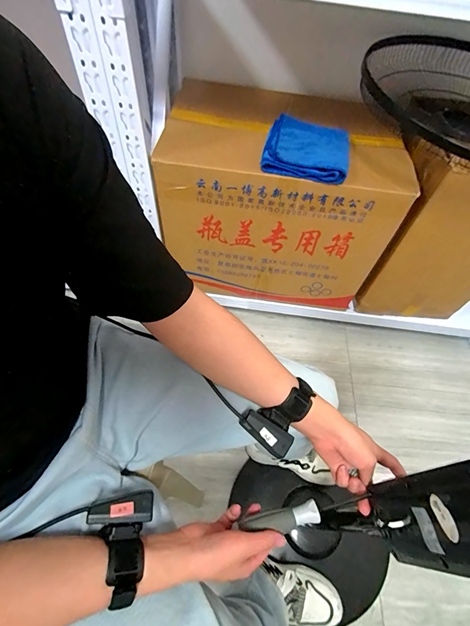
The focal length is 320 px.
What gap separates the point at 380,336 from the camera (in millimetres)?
1213

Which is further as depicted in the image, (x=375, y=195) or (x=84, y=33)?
(x=375, y=195)

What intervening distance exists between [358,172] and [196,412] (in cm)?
63.3

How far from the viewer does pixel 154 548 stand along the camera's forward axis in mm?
349

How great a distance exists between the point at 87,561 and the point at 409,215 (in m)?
0.888

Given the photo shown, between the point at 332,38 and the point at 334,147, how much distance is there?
0.311 meters

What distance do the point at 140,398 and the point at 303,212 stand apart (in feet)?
1.812

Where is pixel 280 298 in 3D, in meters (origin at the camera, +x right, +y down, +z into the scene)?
(0.148, -0.046, 1.063)

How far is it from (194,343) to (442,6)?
1.873 feet

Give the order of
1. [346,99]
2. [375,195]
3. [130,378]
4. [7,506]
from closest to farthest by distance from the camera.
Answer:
1. [7,506]
2. [130,378]
3. [375,195]
4. [346,99]

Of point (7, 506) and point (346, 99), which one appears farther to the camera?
point (346, 99)

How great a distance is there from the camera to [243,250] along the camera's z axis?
889 mm

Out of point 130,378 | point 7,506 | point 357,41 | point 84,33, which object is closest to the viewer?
point 7,506

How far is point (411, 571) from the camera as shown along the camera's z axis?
2.872 feet

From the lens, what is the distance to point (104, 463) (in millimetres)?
419

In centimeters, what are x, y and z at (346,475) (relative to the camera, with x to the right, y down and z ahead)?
(15.5, 22.8, 45.4)

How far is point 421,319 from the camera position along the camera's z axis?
1.099 m

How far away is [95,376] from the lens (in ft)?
1.402

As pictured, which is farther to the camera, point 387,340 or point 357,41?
point 387,340

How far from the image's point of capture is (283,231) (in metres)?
0.818

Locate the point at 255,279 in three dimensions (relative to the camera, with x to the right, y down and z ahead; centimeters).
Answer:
(6.2, -10.2, 98.4)

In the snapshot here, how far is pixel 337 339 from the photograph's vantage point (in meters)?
1.184

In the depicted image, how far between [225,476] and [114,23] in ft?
3.319
